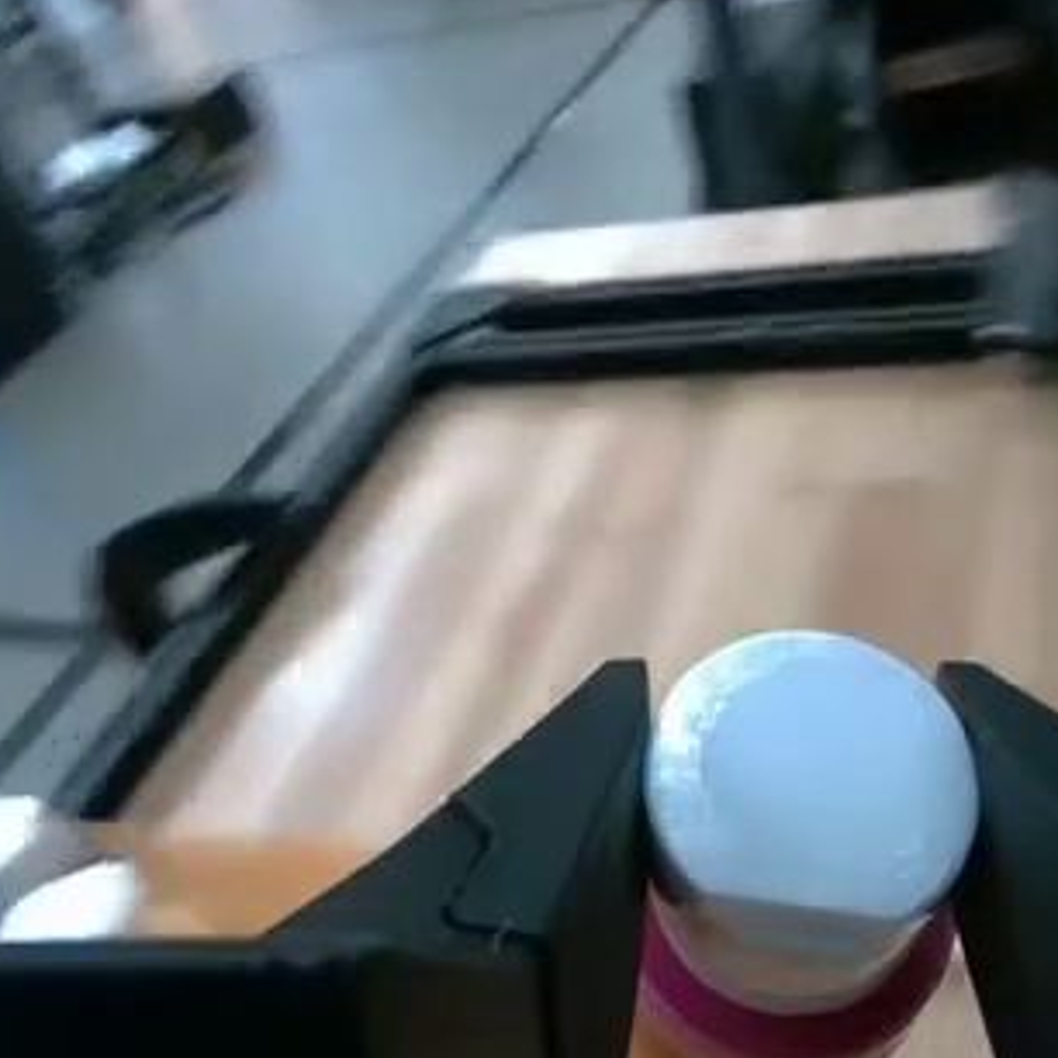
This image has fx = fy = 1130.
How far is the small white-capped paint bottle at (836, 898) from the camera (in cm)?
8.8
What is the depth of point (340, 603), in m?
0.495
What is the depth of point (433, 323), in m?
0.650
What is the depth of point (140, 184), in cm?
348.8
